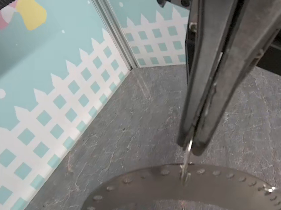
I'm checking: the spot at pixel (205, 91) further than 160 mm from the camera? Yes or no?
no

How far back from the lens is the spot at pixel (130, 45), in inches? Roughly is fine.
34 in

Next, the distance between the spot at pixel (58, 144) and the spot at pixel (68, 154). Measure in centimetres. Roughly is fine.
5 cm

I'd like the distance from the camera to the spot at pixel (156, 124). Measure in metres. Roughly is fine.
0.58 m

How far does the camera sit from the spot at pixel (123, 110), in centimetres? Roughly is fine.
69 cm

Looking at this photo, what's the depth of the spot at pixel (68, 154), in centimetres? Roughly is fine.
65 cm

